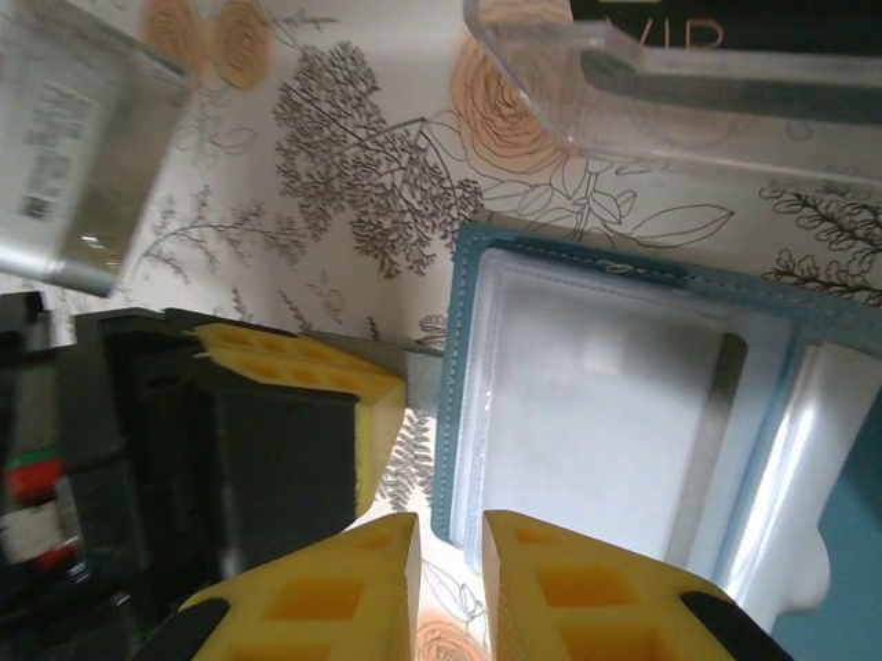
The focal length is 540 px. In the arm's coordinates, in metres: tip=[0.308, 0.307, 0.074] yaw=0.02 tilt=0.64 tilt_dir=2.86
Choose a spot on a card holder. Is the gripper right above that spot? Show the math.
Card holder: pixel (638, 402)
Where the gripper would land: (567, 430)
Error right in the picture ~ 0.016 m
Error up in the picture ~ 0.011 m
Picture right, in the arm's axes = (cos(yaw), sin(yaw)) = (cos(0.02), sin(0.02)) = (1.000, 0.020)
Picture up, in the arm's axes = (-sin(yaw), cos(yaw)) = (-0.020, 1.000)
Move = error right * picture right + error up * picture up = 0.016 * (1.000, 0.020) + 0.011 * (-0.020, 1.000) = (0.016, 0.011) m
Goal = tip + move = (0.308, 0.307) + (0.016, 0.011) = (0.324, 0.318) m
Distance to move = sqrt(0.016**2 + 0.011**2) = 0.019 m
Lined up (within 0.02 m)? 0.019 < 0.02, so yes
